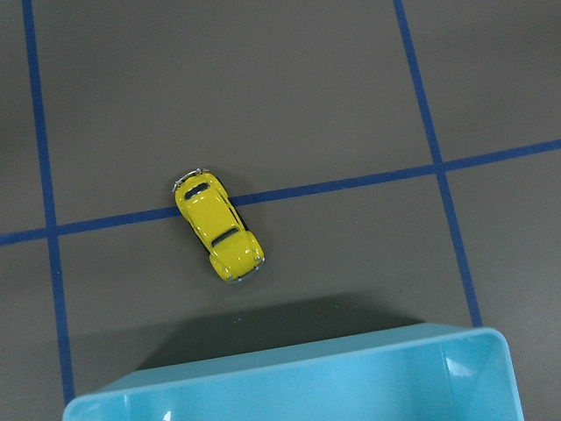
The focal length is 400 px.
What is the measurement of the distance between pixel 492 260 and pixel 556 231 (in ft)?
0.248

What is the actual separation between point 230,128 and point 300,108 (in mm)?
76

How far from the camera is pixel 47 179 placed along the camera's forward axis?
406 mm

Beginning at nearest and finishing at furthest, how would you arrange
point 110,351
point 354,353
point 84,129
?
point 354,353, point 110,351, point 84,129

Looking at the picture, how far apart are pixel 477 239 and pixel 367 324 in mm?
142

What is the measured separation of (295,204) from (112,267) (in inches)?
7.52

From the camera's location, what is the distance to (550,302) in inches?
15.93

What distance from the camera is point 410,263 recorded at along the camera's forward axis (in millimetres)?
405

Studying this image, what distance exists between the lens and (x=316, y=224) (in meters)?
0.408

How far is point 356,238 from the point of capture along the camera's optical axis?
407 millimetres

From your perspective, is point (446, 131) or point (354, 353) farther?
point (446, 131)

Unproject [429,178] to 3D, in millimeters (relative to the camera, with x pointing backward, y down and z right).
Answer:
(-418, -32, 153)

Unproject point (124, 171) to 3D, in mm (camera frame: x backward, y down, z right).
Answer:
(-410, -38, -158)

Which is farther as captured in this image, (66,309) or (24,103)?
(24,103)

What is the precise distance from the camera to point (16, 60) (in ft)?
1.381

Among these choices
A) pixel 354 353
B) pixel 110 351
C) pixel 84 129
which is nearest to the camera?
pixel 354 353

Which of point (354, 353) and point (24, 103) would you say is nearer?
point (354, 353)

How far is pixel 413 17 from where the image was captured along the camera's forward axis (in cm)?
44.1

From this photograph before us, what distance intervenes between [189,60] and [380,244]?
0.904ft

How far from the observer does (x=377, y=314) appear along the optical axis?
398mm

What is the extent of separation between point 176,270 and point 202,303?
0.041 meters

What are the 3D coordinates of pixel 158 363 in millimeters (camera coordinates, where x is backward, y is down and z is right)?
(-386, 148, -117)

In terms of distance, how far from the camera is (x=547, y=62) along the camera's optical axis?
439 mm
